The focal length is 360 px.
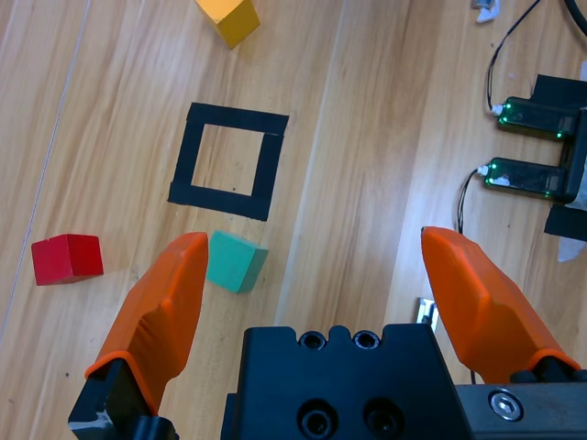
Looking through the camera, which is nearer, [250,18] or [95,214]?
[250,18]

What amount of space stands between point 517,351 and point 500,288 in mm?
17

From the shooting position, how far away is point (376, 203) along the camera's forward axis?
314 mm

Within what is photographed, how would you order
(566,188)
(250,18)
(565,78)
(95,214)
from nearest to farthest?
1. (566,188)
2. (565,78)
3. (250,18)
4. (95,214)

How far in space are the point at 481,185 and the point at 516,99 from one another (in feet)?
0.240

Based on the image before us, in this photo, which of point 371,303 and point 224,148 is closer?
point 371,303

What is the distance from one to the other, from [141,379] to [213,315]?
258 mm

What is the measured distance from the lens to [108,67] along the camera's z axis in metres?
0.385

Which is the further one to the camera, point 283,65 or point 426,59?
point 283,65

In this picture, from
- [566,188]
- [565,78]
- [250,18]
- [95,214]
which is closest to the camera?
[566,188]

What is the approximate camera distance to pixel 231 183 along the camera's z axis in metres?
0.343

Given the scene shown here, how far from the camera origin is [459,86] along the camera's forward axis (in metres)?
0.311

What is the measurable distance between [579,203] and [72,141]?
47.3cm

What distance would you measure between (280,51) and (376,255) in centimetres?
21.4

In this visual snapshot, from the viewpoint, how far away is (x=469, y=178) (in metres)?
0.294

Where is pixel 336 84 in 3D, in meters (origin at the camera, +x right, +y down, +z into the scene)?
(0.040, -0.128, 0.333)

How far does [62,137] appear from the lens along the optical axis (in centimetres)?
38.7

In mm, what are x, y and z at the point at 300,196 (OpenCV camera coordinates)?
(7, -24, 328)

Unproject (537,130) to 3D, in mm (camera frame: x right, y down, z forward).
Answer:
(196, -74, 285)

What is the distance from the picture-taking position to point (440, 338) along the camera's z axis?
0.953ft

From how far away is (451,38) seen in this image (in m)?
0.317

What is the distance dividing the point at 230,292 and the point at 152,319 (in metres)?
0.244

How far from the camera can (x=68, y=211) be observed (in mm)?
376
